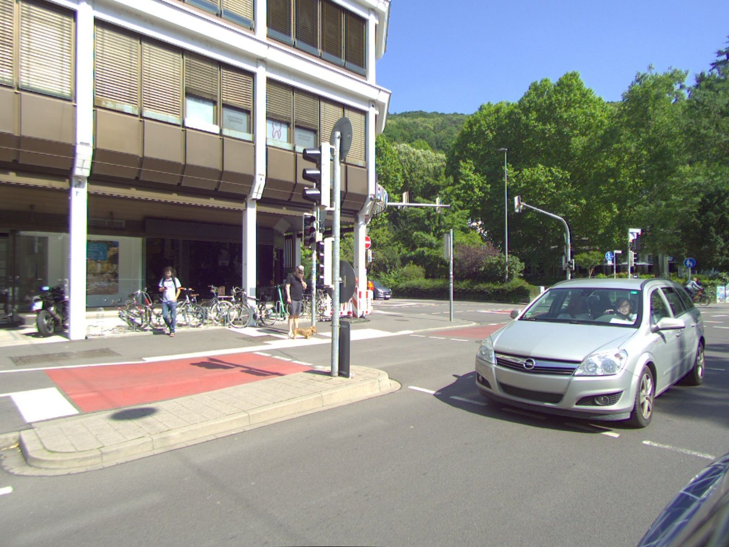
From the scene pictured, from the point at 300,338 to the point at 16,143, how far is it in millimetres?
7507

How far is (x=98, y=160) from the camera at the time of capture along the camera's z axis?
400 inches

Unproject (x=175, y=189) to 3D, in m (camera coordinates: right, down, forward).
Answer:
(-5.24, -2.23, 12.12)

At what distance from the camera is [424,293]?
1487 inches

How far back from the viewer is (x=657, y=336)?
491 centimetres

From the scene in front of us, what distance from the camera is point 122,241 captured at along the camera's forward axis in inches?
555

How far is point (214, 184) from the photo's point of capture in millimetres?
12342

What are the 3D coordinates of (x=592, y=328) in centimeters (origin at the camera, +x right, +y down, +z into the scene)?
(248, 58, 514)

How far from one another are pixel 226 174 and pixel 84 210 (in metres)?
4.34

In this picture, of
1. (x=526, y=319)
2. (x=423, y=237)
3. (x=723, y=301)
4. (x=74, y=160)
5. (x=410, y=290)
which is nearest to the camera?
(x=526, y=319)

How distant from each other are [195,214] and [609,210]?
217 feet

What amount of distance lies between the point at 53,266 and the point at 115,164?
203 inches

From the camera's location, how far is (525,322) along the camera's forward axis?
5771 mm

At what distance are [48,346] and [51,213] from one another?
4.83 meters

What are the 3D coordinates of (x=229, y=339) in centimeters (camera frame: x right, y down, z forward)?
(-331, 155, 1085)

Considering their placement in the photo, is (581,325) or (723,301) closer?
(581,325)

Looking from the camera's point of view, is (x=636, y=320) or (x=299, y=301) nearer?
(x=636, y=320)

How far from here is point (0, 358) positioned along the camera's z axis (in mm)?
7818

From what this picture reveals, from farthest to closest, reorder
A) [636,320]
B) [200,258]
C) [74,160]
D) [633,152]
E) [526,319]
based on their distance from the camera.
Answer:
[633,152] → [200,258] → [74,160] → [526,319] → [636,320]

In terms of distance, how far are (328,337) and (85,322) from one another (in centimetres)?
722

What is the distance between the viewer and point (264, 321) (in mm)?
13458

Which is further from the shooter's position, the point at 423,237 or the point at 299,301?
the point at 423,237

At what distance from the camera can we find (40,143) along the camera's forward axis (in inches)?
365
